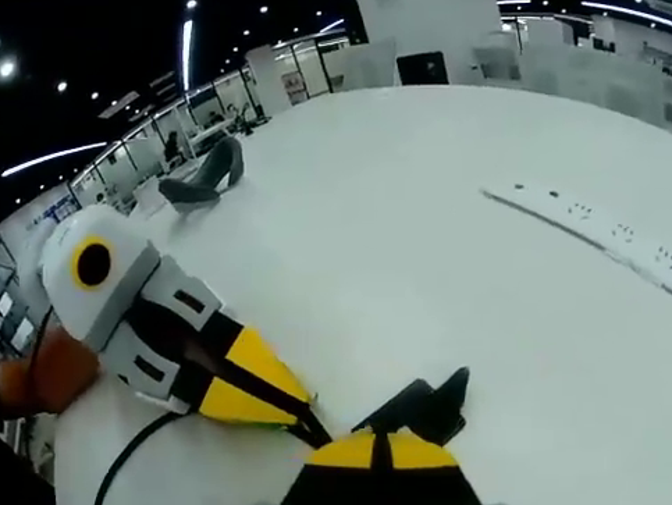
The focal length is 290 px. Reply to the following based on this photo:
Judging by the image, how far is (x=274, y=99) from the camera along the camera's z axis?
18.523 ft

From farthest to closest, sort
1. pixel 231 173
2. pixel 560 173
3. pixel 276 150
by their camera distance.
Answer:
pixel 276 150 > pixel 231 173 > pixel 560 173

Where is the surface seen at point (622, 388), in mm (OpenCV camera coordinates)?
(138, 62, 78)

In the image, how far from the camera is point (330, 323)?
18.2 cm

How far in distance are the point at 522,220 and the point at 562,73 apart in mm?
2132

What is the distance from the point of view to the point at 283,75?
5462 mm

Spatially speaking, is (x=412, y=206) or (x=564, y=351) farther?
(x=412, y=206)

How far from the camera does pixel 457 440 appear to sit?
101 millimetres

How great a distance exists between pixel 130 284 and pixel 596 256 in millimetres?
308

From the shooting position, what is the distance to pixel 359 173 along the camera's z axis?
0.36 m

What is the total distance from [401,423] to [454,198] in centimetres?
20.6

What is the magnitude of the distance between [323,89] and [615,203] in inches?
262.24

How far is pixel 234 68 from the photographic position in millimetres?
5138

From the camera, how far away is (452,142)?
37.3cm

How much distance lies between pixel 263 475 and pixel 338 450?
0.07m

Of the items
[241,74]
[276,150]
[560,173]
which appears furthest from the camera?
[241,74]

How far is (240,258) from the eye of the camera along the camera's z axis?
0.29 meters

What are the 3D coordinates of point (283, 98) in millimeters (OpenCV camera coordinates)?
(-1237, -3370, 5690)

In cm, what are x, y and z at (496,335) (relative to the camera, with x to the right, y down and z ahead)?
(8.4, 4.3, 13.4)

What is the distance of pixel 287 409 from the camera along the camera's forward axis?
12.5 cm

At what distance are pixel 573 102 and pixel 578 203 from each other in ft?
1.98

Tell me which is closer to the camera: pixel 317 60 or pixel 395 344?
pixel 395 344

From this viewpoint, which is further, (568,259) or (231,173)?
(231,173)
